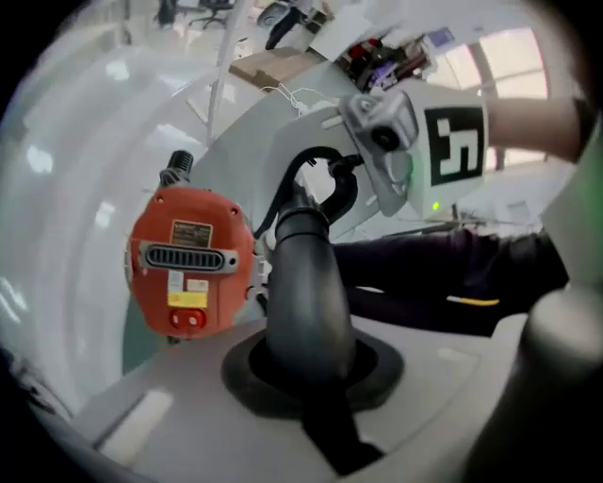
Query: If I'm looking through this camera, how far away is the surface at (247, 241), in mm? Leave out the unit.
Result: 248
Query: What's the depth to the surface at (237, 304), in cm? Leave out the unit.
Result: 24.4
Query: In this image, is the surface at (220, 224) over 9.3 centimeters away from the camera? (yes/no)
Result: yes
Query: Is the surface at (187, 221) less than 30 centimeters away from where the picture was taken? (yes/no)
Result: yes
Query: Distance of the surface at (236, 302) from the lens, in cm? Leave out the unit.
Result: 23.6
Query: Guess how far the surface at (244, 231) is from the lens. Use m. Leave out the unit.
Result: 0.237
